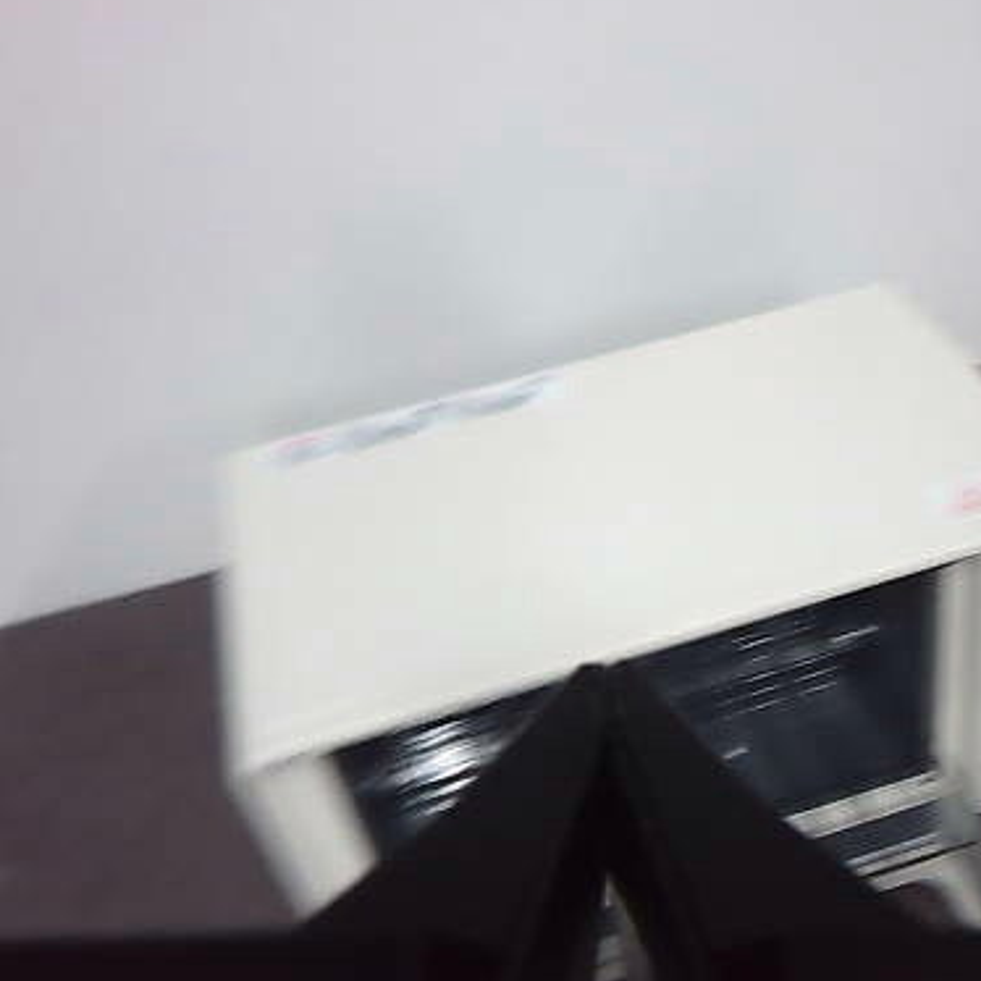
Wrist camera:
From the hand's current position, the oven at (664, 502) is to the right.
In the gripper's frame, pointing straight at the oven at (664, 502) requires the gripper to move down.
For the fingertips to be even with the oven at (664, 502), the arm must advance 37.3 centimeters.
